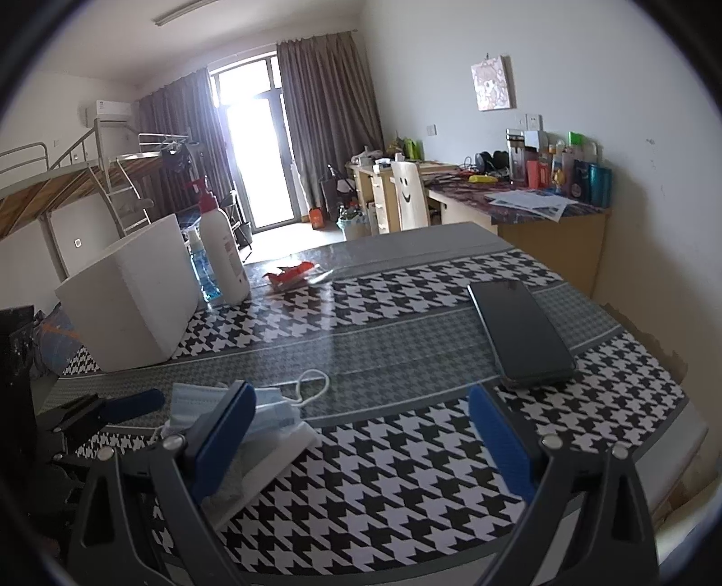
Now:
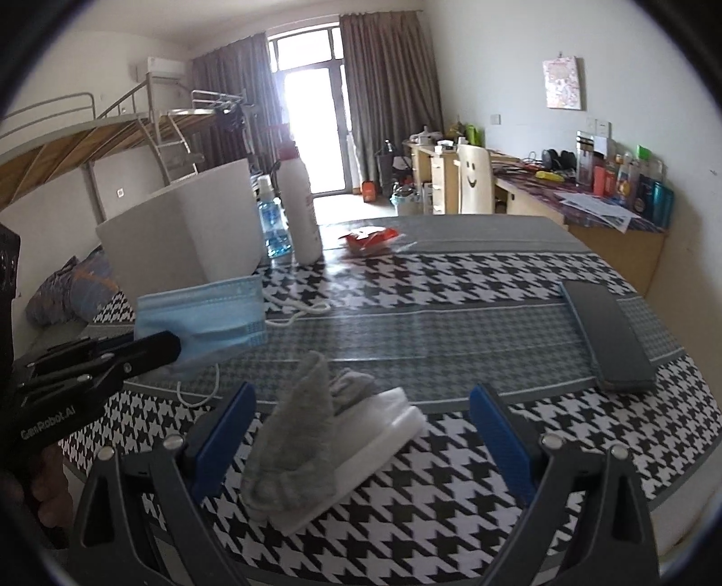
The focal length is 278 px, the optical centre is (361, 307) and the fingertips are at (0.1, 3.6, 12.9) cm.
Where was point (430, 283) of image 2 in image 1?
[338, 309]
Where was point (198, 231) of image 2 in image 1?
[137, 288]
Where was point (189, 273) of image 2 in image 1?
[135, 326]
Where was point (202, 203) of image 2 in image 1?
[137, 264]
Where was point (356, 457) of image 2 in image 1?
[258, 467]
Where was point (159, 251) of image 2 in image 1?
[107, 309]
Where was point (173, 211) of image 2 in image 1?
[114, 273]
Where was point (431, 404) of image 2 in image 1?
[325, 418]
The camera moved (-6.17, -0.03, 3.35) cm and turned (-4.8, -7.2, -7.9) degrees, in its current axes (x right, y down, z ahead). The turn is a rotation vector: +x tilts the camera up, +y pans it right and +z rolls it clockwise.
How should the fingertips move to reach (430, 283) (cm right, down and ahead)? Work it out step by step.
Match in image 1: (338, 309)
Lens distortion: small
Corrected for the turn = (338, 309) rotated by (4.8, 7.2, 7.9) degrees = (374, 285)
Shift in x = 374 - 430 = -56 px
Pixels from centre = 374 - 361 = 13 px
Depth = (focal length · move right - pixels from centre · move ahead) / shift = (278 · (-6.17) - 13 · 3.35) / (-56) = (-1715.26 - 43.55) / (-56) = -1758.81 / (-56) = 31.4 cm
Right of the camera ≈ 8.0 cm
Down from the camera ≈ -2.8 cm
From the fingertips = (right, down, depth) - fingertips = (8.0, -2.8, 31.4) - (0.1, 3.6, 12.9) = (7.9, -6.4, 18.5) cm
Between the fingers? no
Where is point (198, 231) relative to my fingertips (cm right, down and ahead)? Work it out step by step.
Match in image 1: (137, 288)
Lens distortion: too large to triangulate
Depth ≈ 24.3 cm
Right of the camera ≈ -16.8 cm
Down from the camera ≈ -8.0 cm
From the fingertips = (right, down, depth) - fingertips = (-16.8, -8.0, 24.3) - (0.1, 3.6, 12.9) = (-16.9, -11.6, 11.4) cm
Between the fingers? no
